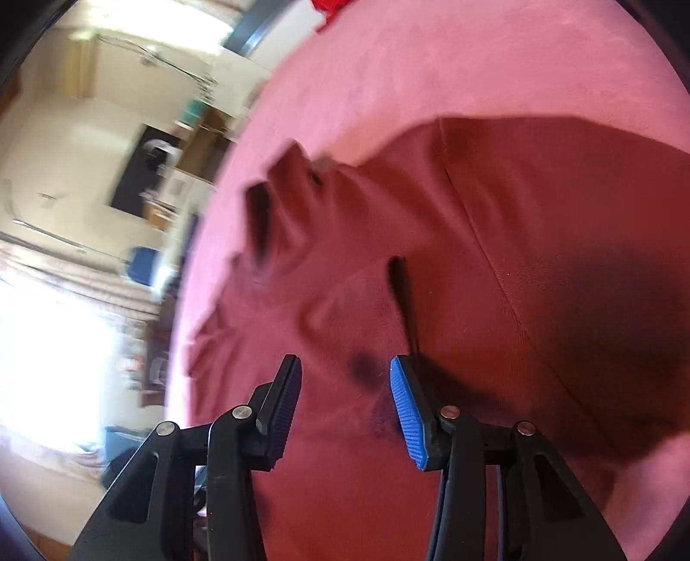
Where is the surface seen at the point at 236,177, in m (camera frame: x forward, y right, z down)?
(0.526, -0.242, -0.253)

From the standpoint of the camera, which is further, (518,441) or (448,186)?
(448,186)

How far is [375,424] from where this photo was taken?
0.137m

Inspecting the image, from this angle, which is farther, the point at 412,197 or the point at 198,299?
the point at 198,299

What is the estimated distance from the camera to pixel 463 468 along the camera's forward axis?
53 mm

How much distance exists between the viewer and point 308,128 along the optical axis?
315 mm

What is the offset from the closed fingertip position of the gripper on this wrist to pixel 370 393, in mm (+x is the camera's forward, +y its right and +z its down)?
(16, 14, 23)

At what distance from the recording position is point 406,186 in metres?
0.159

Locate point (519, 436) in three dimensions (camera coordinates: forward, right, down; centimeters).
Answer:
(6.2, 5.6, 4.7)

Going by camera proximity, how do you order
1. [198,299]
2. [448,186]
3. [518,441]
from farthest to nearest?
[198,299] → [448,186] → [518,441]

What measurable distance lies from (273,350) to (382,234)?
13.7 centimetres

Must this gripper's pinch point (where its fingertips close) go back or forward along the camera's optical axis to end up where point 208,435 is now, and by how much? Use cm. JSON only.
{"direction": "back", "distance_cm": 5.7}

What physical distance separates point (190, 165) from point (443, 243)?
1974 millimetres

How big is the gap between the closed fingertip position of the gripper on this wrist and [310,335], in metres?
0.067

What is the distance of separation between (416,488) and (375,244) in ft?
0.482

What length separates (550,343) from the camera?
0.290ft

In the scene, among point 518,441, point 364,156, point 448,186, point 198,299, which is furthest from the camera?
point 198,299

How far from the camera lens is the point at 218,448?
62 millimetres

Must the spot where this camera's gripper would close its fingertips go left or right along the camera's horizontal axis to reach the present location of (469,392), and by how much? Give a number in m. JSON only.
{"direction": "right", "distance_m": 0.058}

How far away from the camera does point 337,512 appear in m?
0.134

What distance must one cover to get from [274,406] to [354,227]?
0.440ft

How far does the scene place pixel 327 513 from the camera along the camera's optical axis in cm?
13.8

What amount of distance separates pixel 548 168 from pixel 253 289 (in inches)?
11.05

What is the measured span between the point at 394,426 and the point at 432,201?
12.8 centimetres

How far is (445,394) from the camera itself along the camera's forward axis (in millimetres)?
117

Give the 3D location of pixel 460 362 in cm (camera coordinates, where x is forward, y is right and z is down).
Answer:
(11.8, 5.6, 3.5)

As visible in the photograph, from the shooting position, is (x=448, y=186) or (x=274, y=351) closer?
(x=448, y=186)
